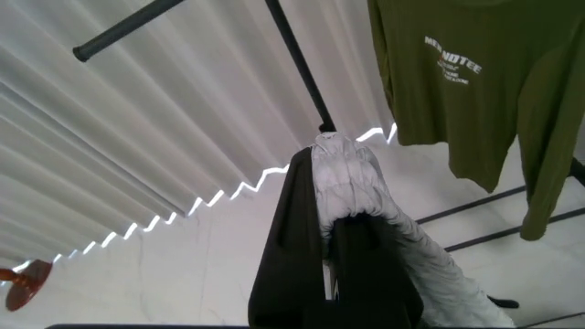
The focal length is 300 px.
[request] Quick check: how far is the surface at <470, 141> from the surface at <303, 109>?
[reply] approximately 0.9 m
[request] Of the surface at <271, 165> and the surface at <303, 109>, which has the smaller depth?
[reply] the surface at <303, 109>
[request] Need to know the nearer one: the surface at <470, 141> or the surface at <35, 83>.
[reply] the surface at <470, 141>
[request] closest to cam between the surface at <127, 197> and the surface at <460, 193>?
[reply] the surface at <460, 193>
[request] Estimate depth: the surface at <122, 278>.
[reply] approximately 1.8 m
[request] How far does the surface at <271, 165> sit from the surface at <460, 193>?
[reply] approximately 1.0 m
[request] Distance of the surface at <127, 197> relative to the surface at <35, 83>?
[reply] approximately 0.8 m
